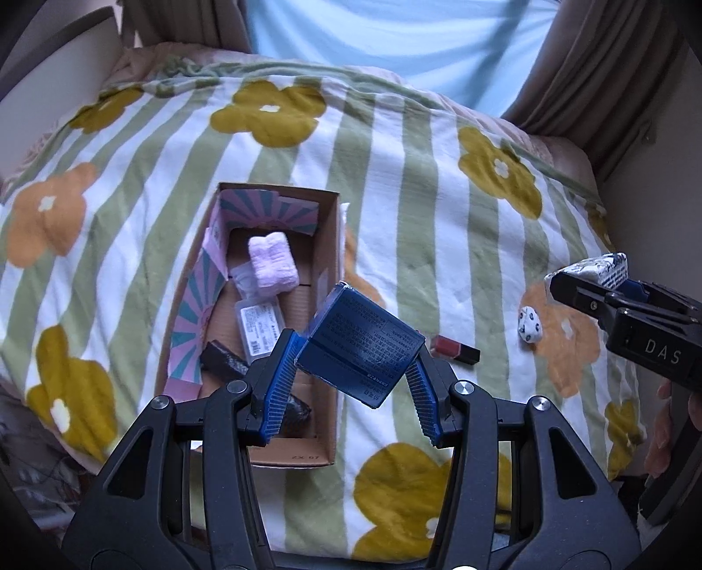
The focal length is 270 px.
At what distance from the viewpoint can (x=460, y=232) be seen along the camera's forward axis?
48.1cm

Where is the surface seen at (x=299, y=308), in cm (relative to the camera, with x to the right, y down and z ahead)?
(-7.2, 4.9, 36.5)

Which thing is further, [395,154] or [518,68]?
[518,68]

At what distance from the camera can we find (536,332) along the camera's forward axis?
39.6cm

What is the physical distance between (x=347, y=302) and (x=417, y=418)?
1.033 ft

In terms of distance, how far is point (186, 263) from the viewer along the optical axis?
254 mm

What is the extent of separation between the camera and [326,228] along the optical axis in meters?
0.355

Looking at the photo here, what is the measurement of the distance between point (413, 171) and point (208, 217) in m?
0.374

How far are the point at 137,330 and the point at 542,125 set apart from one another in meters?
1.257

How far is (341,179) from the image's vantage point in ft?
1.558

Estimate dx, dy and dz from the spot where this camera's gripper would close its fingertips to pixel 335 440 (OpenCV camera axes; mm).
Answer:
(-14, 118, 80)

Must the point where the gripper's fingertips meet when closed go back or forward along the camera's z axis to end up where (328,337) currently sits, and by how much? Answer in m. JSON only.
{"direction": "back", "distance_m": 0.037}

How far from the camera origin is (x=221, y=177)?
1.357 ft

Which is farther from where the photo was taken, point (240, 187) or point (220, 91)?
point (220, 91)

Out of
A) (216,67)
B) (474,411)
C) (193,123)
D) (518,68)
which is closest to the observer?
(474,411)

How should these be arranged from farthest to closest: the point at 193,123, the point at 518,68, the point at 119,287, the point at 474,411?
the point at 518,68
the point at 193,123
the point at 119,287
the point at 474,411

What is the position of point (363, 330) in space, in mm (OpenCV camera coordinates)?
(4, 21, 95)

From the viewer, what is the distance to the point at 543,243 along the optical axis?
1.570 feet

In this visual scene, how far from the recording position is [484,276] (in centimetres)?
45.6

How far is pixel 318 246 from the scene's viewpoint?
37.2 centimetres

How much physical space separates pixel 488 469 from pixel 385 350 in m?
0.057

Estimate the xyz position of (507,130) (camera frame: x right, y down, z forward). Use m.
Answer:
(0.493, -0.448, 0.660)

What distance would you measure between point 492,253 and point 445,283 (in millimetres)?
133

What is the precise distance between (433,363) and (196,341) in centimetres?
28.6

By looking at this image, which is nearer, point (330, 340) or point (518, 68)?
point (330, 340)

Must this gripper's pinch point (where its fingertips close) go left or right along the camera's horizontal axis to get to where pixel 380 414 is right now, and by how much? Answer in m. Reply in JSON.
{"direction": "right", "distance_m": 0.039}

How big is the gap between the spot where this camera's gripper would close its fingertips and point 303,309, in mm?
245
